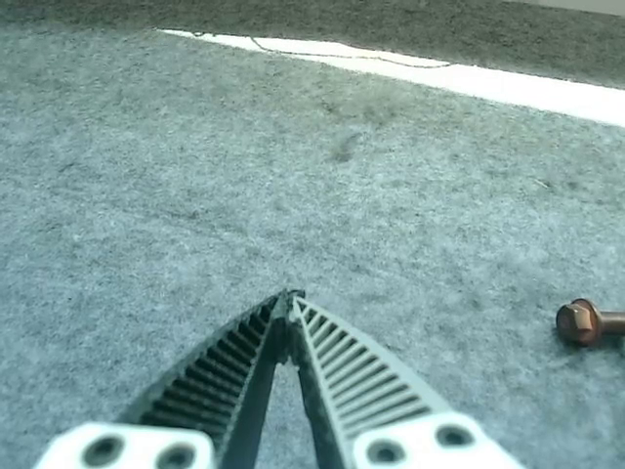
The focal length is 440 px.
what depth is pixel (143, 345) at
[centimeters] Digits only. 19.9
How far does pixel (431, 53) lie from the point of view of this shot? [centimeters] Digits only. 33.7
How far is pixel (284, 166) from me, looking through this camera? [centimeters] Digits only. 26.6
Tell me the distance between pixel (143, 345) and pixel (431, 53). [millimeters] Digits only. 286
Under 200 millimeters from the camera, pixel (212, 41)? No
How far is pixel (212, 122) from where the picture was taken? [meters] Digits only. 0.290
